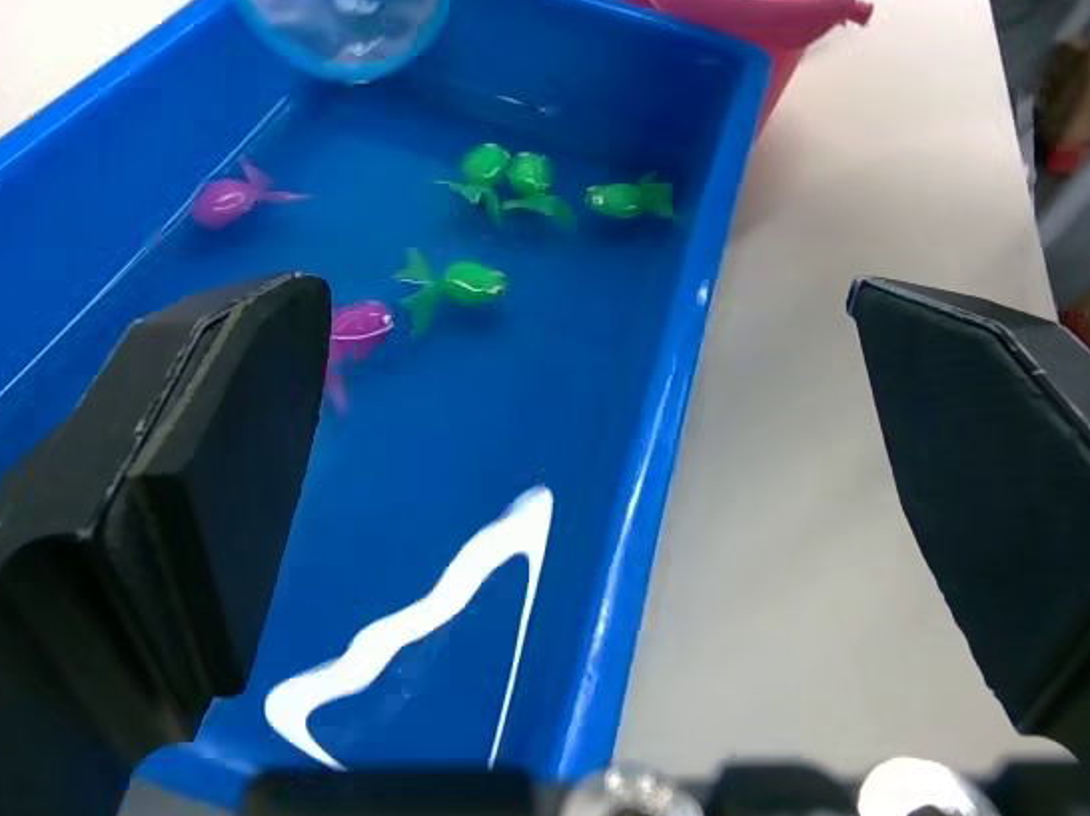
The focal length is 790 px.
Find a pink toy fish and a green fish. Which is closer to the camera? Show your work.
Pink toy fish: at (228, 198), depth ~ 25.0 cm
Green fish: at (639, 198), depth ~ 28.7 cm
Comparison: 25.0 < 28.7
Closer: pink toy fish
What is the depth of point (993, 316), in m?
0.075
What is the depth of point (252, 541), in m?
0.070
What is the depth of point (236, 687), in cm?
6.9
